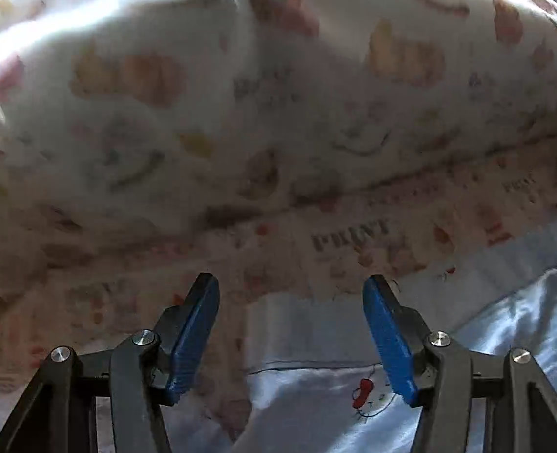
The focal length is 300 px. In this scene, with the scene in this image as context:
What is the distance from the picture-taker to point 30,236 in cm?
14.2

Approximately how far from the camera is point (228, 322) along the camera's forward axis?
163 millimetres

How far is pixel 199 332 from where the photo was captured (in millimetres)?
93

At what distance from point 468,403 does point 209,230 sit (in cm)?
16.8

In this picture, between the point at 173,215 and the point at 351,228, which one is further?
the point at 351,228

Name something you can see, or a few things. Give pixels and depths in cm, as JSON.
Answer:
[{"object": "printed sheet", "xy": [339, 237], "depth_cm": 18.6}]

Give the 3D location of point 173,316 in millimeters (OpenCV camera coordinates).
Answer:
(-33, 28, 88)

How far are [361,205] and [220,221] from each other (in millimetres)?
93

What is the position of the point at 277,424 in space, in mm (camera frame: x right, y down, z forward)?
(-2, 104, 133)

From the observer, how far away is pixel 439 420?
0.047 m

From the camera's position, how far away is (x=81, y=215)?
14.3cm

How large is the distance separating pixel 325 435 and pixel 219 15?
0.191m

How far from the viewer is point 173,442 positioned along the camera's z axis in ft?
0.417

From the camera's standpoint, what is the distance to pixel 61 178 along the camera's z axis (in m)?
0.118

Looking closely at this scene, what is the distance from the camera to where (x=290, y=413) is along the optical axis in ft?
0.448

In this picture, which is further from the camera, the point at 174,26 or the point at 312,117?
the point at 312,117

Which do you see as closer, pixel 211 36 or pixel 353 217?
pixel 211 36

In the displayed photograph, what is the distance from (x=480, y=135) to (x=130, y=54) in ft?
0.710
